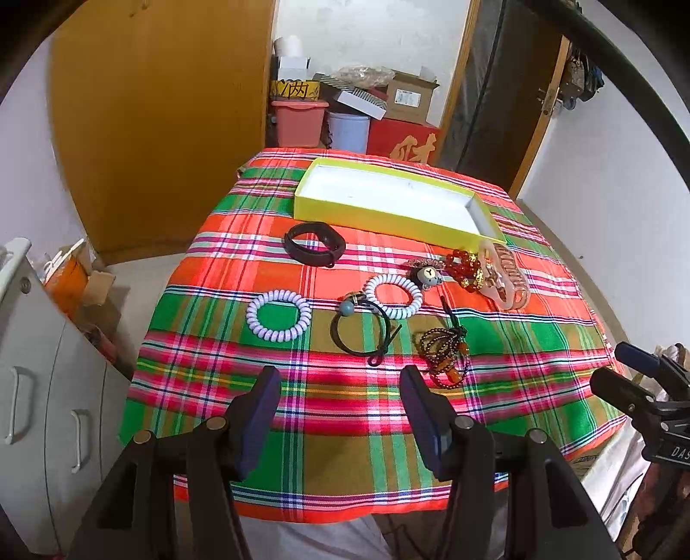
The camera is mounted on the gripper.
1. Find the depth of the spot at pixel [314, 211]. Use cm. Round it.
30 cm
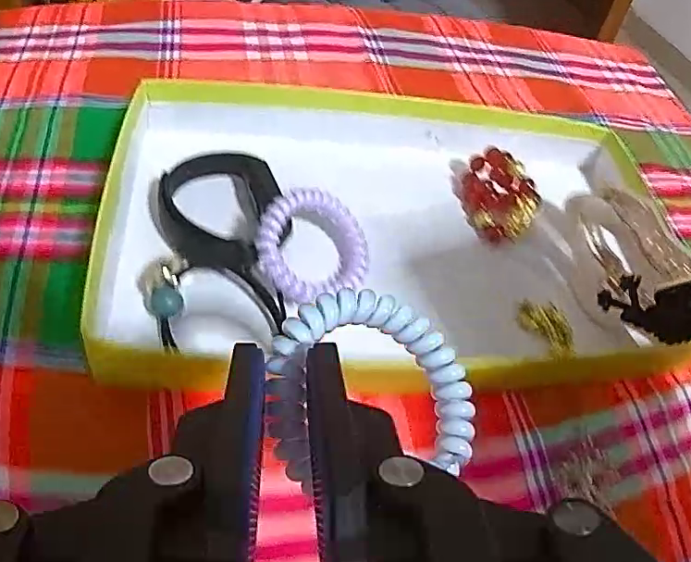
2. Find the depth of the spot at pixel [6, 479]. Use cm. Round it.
17 cm
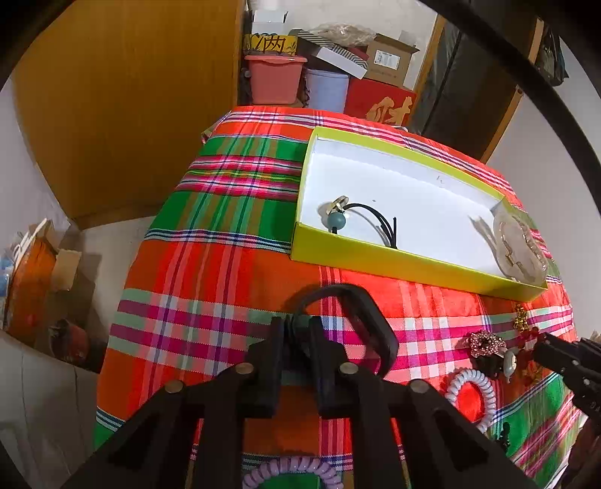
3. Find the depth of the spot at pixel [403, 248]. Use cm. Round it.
17 cm
